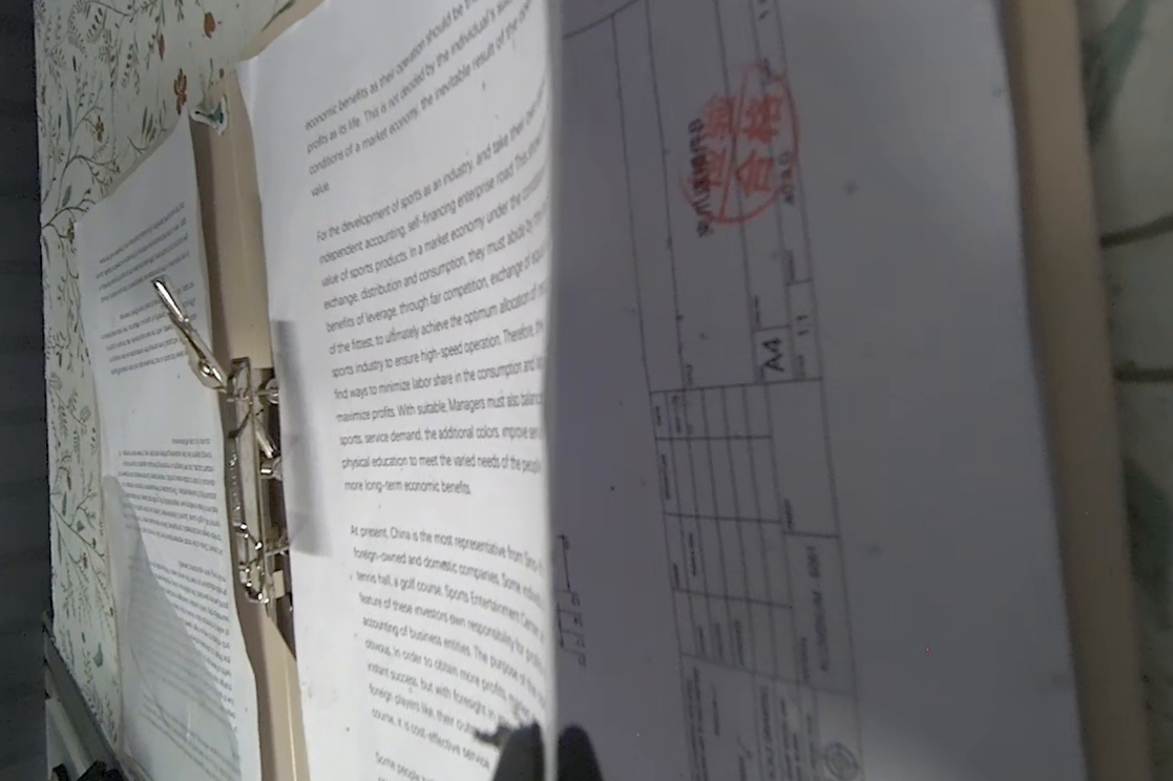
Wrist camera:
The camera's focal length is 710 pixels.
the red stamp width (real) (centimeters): 1.9
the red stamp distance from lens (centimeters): 12.0
